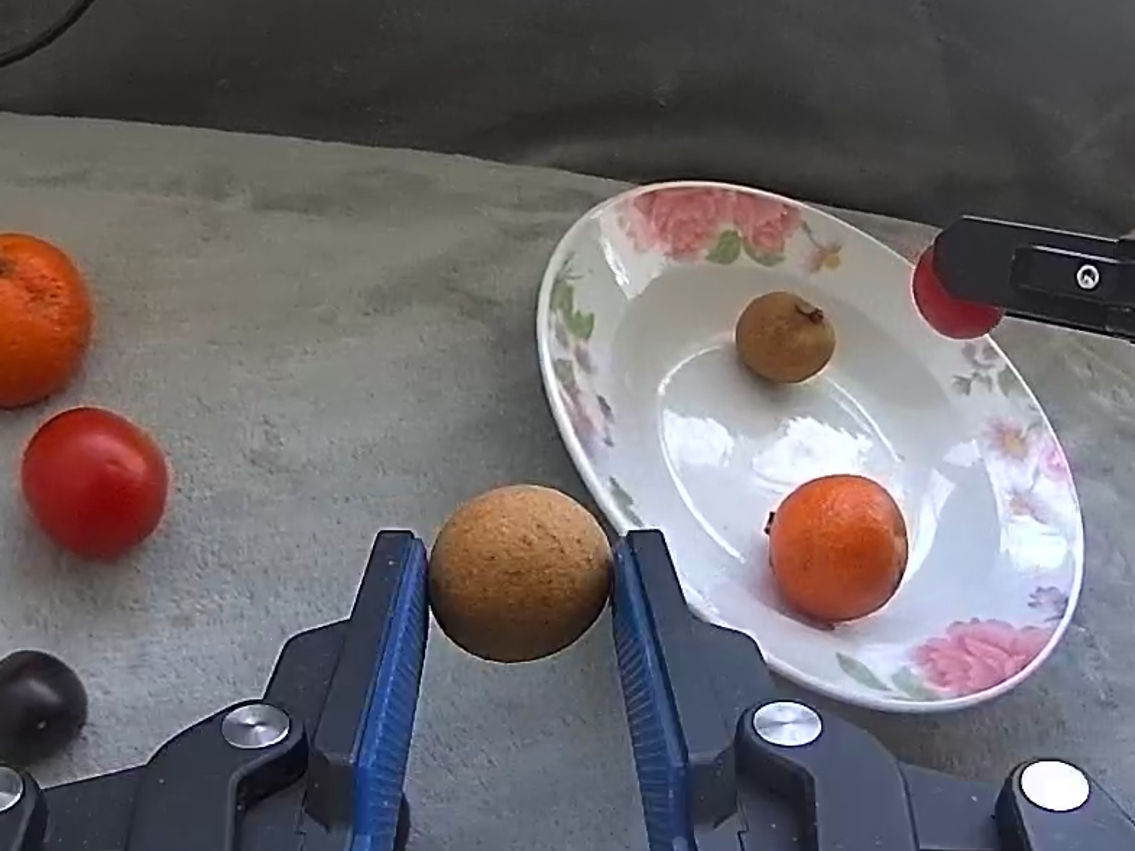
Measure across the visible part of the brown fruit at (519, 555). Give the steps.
Physical size ≈ 2.5 cm
Edges: (519, 486), (519, 661)
Size in pixels = 661 - 486 = 175 px
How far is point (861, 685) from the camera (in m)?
0.171
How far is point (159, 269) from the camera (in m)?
0.226
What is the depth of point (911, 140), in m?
0.376
